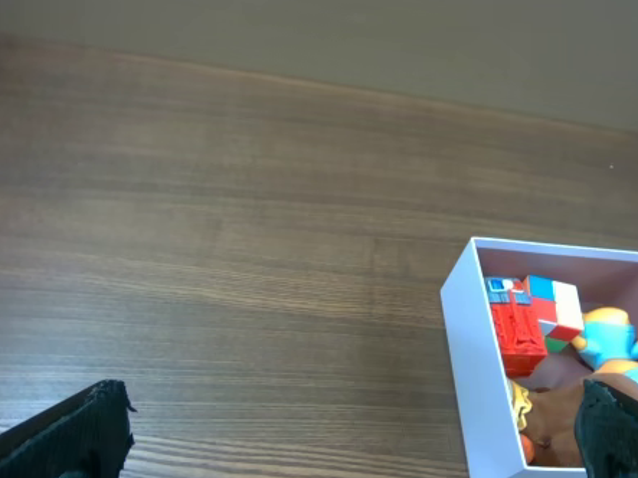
camera-to-point at [46, 472] distance: 7.5 centimeters
camera-to-point at [33, 356] distance: 39.1 centimeters
camera-to-point at [293, 301] distance: 44.6 centimeters
camera-to-point at [510, 281] distance: 39.5 centimeters
camera-to-point at [19, 451] distance: 6.9 centimeters
